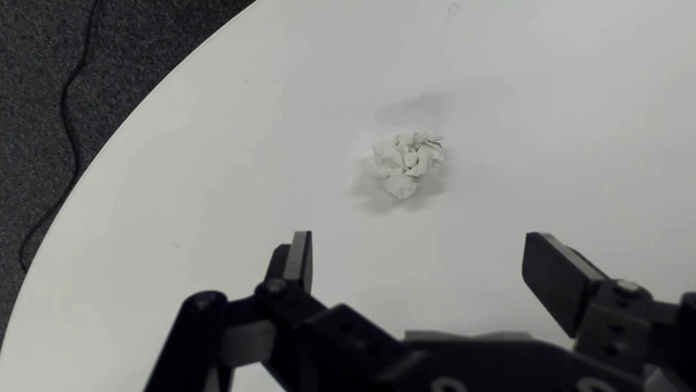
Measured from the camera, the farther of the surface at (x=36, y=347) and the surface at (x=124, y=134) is the surface at (x=36, y=347).
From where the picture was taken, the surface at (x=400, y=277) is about 30.8 cm away.
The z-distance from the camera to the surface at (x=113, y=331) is 31.4 cm.
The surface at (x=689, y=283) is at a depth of 31.4 cm.
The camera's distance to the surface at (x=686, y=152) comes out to 28.7 cm.
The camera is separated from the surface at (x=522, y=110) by 27.7 cm.
